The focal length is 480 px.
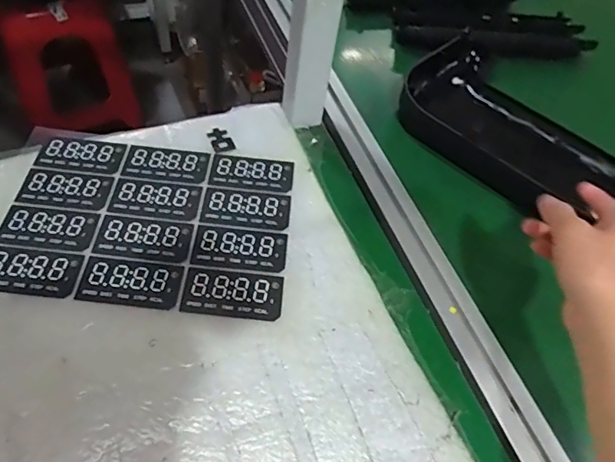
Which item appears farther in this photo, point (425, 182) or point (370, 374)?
point (425, 182)

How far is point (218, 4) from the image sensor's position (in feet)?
4.326

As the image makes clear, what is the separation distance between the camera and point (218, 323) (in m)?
0.421

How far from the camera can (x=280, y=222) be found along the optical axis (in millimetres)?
499

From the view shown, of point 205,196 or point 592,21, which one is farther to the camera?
point 592,21

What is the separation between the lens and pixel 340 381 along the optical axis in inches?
15.65

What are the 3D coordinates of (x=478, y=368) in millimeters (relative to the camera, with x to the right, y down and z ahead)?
(152, 126, 438)

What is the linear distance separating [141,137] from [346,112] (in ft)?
0.823

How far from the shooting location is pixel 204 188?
516mm

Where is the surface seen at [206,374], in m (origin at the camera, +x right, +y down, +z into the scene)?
(-0.086, 0.122, 0.387)

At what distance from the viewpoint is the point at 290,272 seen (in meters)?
0.461

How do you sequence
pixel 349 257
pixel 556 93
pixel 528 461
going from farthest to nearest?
pixel 556 93, pixel 349 257, pixel 528 461

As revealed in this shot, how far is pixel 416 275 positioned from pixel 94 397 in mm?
318

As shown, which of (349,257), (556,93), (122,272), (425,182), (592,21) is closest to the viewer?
(122,272)

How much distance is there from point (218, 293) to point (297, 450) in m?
0.156

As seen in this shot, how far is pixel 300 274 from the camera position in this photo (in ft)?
1.513

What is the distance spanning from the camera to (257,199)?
516mm

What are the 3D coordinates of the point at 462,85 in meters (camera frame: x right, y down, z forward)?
(0.205, -0.193, 0.696)

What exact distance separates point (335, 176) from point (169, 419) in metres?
0.322

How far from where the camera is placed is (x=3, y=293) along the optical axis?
405 mm

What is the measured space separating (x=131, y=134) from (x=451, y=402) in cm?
45.1

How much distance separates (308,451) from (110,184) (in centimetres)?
33.8

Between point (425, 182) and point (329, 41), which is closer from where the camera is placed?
point (329, 41)
